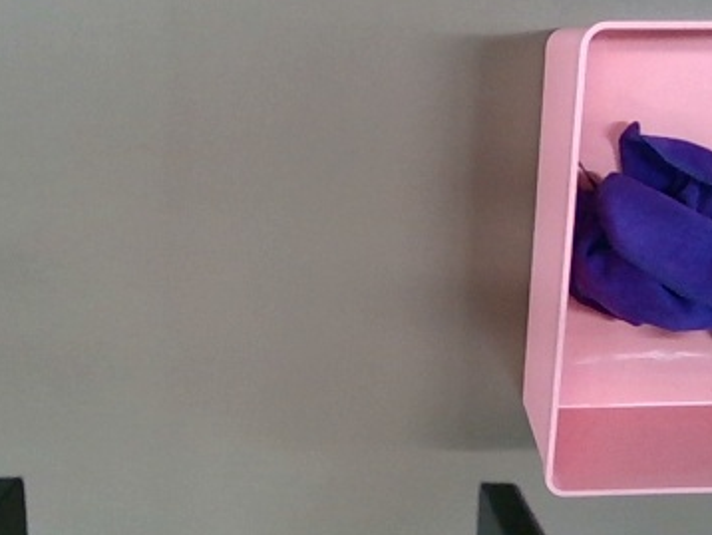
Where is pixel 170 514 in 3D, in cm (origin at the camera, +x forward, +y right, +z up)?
(65.9, -15.9, -21.0)

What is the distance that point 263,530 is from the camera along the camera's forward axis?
26.37 inches

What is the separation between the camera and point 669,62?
21.73 inches

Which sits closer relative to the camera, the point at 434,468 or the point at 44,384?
the point at 44,384

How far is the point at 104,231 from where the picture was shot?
570 millimetres

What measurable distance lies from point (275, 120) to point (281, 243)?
0.094 m

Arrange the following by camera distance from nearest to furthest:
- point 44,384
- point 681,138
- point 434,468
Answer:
point 681,138 < point 44,384 < point 434,468

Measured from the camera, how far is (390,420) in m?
0.640

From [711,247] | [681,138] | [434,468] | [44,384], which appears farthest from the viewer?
[434,468]

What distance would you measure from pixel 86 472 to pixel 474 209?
38.5 cm

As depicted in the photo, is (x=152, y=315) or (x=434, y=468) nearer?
(x=152, y=315)

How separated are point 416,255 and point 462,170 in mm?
74

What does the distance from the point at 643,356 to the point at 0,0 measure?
55.3 cm

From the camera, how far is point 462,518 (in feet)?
2.220

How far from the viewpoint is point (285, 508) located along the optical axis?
2.177 ft

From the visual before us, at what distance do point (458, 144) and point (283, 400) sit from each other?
0.247 meters

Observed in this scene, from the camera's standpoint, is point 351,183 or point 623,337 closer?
point 351,183

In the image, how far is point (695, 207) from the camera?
0.558 meters

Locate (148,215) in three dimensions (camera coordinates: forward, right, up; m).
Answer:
(0.567, -0.156, 0.039)

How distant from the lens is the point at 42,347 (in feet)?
1.967

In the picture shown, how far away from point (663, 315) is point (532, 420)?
0.421 ft

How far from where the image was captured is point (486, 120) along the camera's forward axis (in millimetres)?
559

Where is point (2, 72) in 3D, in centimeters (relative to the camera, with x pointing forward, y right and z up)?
(52.4, -25.1, 13.8)
